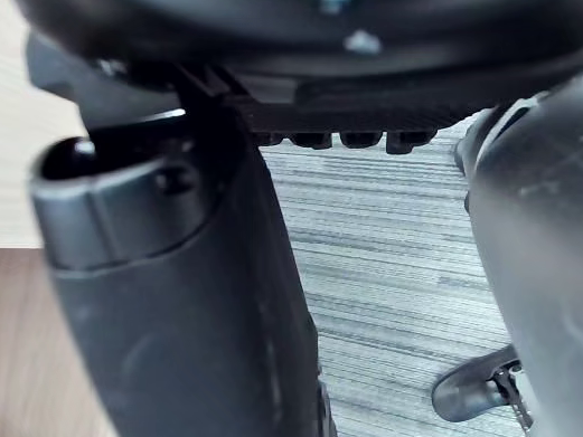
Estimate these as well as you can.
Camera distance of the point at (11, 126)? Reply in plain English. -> The distance from the camera to the point at (11, 126) is 43.8 cm.
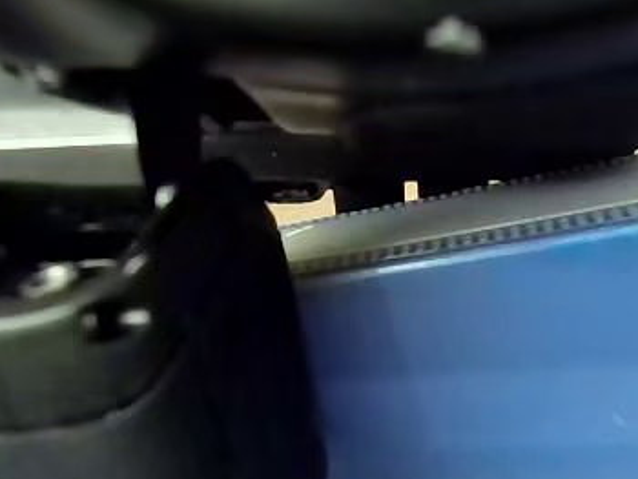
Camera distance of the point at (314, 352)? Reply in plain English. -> The distance from the camera to the point at (314, 352) is 7.3 cm.
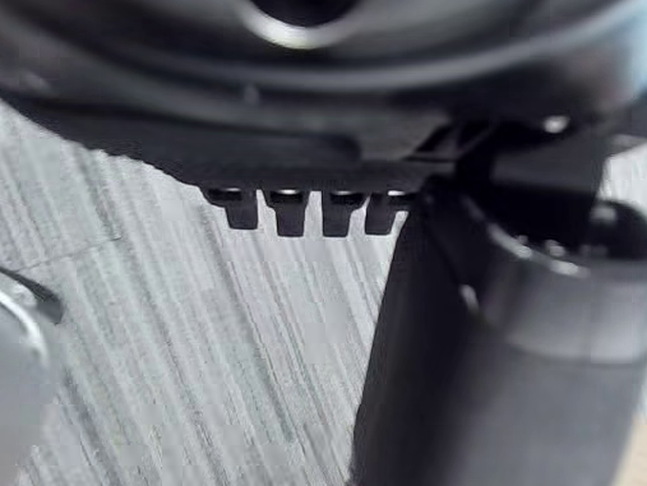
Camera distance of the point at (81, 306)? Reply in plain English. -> The distance from the camera to the point at (81, 306) is 49.3 cm.
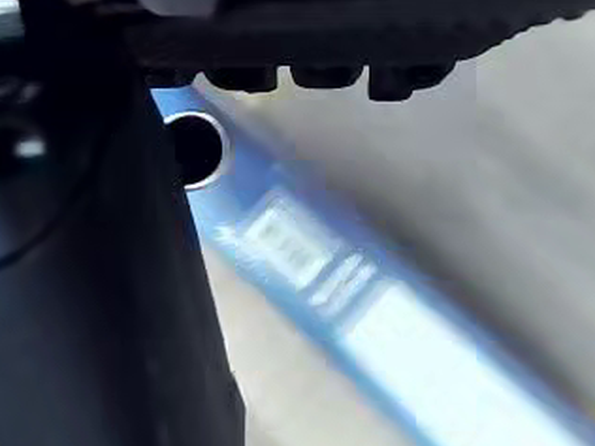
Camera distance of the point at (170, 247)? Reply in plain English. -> The distance from the camera to the point at (170, 247) is 6.6 cm.
